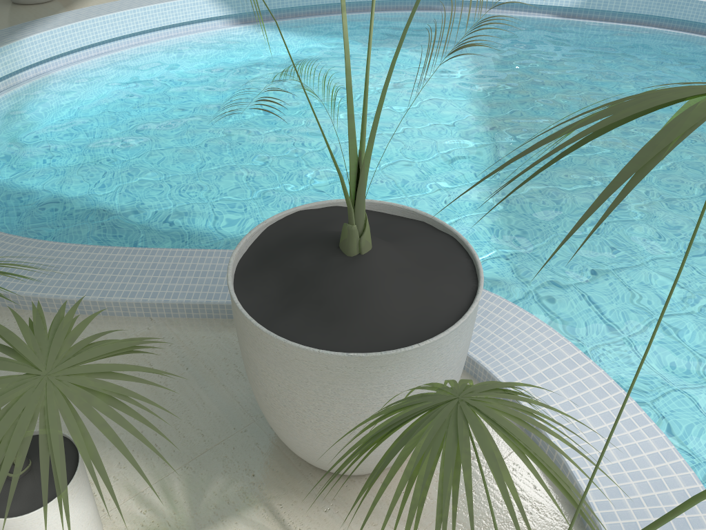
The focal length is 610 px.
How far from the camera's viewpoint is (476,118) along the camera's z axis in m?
4.55

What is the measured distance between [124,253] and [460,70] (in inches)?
148

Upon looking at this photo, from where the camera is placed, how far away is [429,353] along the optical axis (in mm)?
1397

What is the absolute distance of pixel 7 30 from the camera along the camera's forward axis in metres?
5.00

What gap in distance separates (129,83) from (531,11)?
443 cm

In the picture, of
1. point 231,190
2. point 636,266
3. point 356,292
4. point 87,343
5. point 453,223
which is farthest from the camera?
point 231,190

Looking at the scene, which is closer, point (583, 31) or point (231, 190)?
point (231, 190)

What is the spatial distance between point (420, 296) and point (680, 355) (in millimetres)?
1702

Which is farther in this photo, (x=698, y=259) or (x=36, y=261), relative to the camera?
(x=698, y=259)

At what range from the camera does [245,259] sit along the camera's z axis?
165cm

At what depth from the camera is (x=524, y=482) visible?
5.96 feet

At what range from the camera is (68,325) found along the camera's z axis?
44.9 inches

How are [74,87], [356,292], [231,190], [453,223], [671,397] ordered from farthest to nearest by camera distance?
[74,87] > [231,190] > [453,223] > [671,397] > [356,292]

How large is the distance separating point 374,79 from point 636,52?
2636mm

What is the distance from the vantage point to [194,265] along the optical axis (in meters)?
2.51

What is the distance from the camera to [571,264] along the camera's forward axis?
3.11m

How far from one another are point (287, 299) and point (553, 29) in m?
5.95

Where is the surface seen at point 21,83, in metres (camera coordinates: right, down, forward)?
(-2.69, -1.47, 4.96)

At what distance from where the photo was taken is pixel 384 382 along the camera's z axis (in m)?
1.40

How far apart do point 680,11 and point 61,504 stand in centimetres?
713

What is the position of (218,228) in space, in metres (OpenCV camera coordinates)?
(-0.73, -0.20, 3.33)

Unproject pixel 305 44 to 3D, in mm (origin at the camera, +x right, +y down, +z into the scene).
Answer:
(-454, -2116, 5872)

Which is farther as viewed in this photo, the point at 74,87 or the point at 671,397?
the point at 74,87
